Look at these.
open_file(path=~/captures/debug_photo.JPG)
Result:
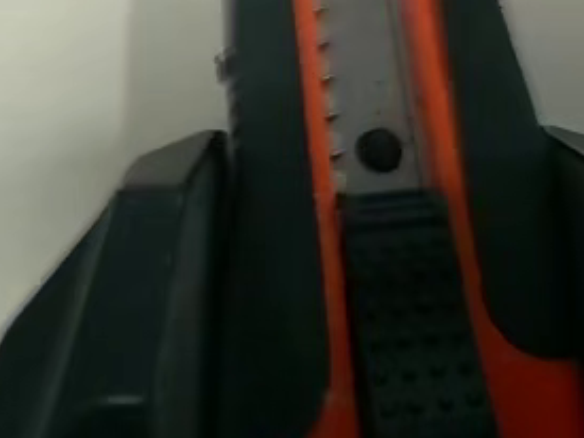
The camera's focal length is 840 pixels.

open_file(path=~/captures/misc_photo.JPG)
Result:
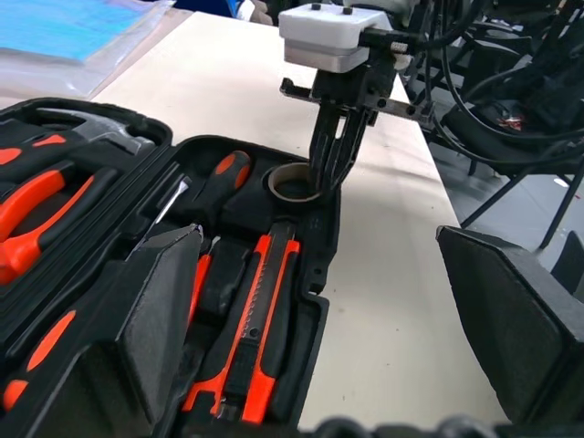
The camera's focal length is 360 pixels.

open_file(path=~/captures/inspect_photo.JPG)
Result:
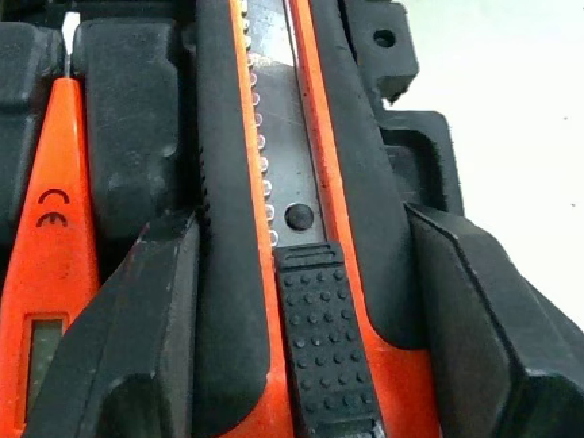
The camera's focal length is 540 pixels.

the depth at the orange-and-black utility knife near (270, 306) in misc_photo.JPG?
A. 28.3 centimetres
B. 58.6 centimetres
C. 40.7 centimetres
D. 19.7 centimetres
D.
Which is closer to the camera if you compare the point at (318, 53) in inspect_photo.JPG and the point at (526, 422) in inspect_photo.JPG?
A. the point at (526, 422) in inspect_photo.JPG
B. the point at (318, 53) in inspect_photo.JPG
A.
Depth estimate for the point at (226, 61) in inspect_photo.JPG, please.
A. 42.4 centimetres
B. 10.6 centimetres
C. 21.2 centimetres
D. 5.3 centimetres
B.
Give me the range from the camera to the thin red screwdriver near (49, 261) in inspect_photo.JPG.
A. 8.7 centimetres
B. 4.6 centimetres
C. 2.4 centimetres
A.
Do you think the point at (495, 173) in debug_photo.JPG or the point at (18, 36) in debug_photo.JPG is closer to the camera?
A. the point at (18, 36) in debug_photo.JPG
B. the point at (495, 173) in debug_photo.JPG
B.
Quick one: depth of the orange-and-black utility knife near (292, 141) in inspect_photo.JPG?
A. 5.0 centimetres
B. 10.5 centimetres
B.
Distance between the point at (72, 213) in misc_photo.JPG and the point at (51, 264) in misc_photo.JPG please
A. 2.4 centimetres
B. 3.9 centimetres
B.
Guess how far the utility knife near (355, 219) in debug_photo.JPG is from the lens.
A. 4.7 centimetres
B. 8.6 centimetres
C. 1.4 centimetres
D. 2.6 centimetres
B.
